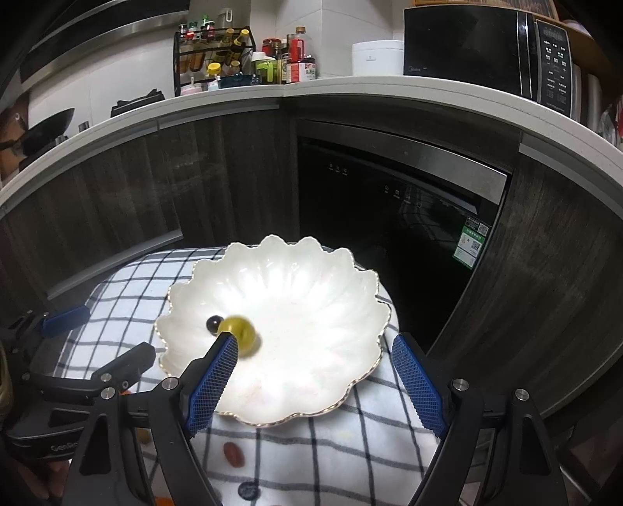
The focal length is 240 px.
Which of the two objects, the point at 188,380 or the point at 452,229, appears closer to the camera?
the point at 188,380

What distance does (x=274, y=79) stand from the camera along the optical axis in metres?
0.677

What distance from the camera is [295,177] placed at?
2.500ft

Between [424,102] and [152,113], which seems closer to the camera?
[424,102]

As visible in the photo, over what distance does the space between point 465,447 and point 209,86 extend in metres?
1.041

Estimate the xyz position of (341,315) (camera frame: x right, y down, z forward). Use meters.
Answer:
(0.037, 0.065, 0.324)

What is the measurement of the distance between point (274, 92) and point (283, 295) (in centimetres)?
58.3

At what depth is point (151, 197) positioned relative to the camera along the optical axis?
0.541 m

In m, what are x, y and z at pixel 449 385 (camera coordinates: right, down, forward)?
(0.050, 0.044, 0.071)

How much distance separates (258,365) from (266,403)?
5.7 centimetres

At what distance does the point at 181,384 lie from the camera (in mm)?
70

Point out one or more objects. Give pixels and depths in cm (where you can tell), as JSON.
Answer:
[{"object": "blueberry", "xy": [248, 491]}, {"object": "green grape", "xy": [238, 335]}, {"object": "small dark berry", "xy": [213, 323]}, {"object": "red grape", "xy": [233, 453], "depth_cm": 18.0}, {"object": "white scalloped bowl", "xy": [311, 272], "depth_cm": 37.0}]

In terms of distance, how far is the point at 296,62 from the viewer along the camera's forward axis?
577 mm

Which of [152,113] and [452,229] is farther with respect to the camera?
[152,113]

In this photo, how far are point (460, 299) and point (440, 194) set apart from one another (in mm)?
199

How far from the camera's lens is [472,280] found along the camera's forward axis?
35.8 cm

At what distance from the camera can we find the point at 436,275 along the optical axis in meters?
0.433

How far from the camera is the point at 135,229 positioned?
1.828ft
